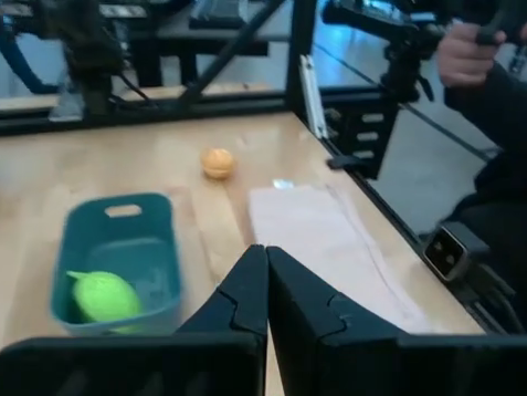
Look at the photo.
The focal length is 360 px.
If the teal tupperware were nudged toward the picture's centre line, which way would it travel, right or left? right
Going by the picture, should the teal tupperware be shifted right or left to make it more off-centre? left
